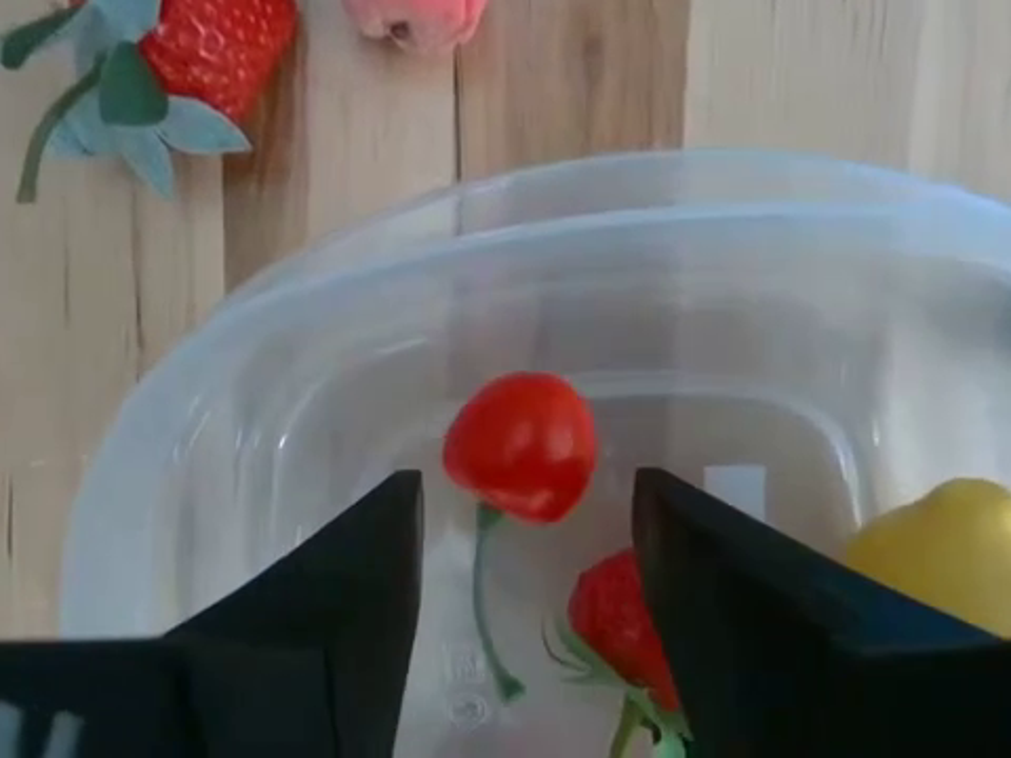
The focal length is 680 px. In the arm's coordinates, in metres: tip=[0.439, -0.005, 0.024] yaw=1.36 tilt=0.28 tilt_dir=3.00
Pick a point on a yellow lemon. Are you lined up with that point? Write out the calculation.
Yellow lemon: pixel (965, 559)
Going straight down, the gripper lands at: (526, 480)
Offset right in the picture: about 0.058 m
Offset up in the picture: about -0.004 m
Picture right, in the arm's axes = (cos(yaw), sin(yaw)) = (cos(1.36), sin(1.36)) = (0.209, 0.978)
Picture up, in the arm's axes = (-sin(yaw), cos(yaw)) = (-0.978, 0.209)
Move = offset right * picture right + offset up * picture up = 0.058 * (0.209, 0.978) + (-0.004) * (-0.978, 0.209) = (0.016, 0.056) m
Goal = tip + move = (0.439, -0.005) + (0.016, 0.056) = (0.455, 0.051) m
Distance to move = sqrt(0.016^2 + 0.056^2) = 0.058 m
Lined up (within 0.02 m)? 0.058 >= 0.02, so no
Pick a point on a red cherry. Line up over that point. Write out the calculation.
Red cherry: pixel (519, 445)
Going straight down, the gripper lands at: (526, 480)
Offset right in the picture: about -0.001 m
Offset up in the picture: about 0.006 m
Picture right, in the arm's axes = (cos(yaw), sin(yaw)) = (cos(1.36), sin(1.36)) = (0.209, 0.978)
Picture up, in the arm's axes = (-sin(yaw), cos(yaw)) = (-0.978, 0.209)
Move = offset right * picture right + offset up * picture up = -0.001 * (0.209, 0.978) + 0.006 * (-0.978, 0.209) = (-0.006, 0.000) m
Goal = tip + move = (0.439, -0.005) + (-0.006, 0.000) = (0.433, -0.005) m
Distance to move = sqrt((-0.006)^2 + 0.000^2) = 0.006 m
Lined up before the move (within 0.02 m)? 0.006 < 0.02, so yes
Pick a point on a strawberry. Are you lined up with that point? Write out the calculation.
Strawberry: pixel (616, 620)
Going straight down, the gripper lands at: (526, 480)
Offset right in the picture: about 0.017 m
Offset up in the picture: about -0.028 m
Picture right, in the arm's axes = (cos(yaw), sin(yaw)) = (cos(1.36), sin(1.36)) = (0.209, 0.978)
Picture up, in the arm's axes = (-sin(yaw), cos(yaw)) = (-0.978, 0.209)
Move = offset right * picture right + offset up * picture up = 0.017 * (0.209, 0.978) + (-0.028) * (-0.978, 0.209) = (0.031, 0.011) m
Goal = tip + move = (0.439, -0.005) + (0.031, 0.011) = (0.470, 0.006) m
Distance to move = sqrt(0.031^2 + 0.011^2) = 0.033 m
Lined up (within 0.02 m)? 0.033 >= 0.02, so no
